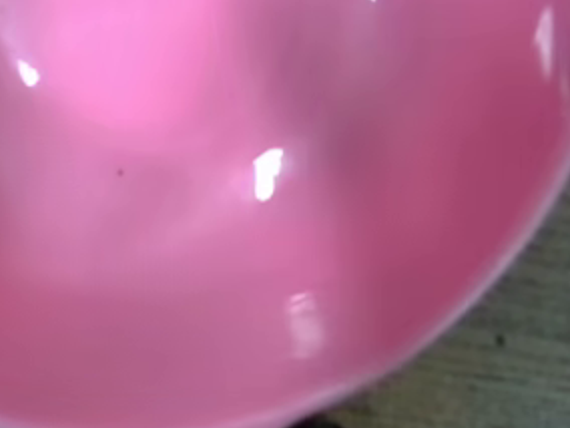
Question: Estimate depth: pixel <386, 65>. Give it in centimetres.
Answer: 8.2 centimetres or so.

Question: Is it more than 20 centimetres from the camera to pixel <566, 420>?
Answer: No

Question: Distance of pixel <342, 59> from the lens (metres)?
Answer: About 0.082 metres from the camera.

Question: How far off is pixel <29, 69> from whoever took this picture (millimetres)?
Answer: Approximately 78 millimetres.

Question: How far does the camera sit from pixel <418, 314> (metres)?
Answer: About 0.085 metres.

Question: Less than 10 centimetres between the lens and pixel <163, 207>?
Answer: Yes

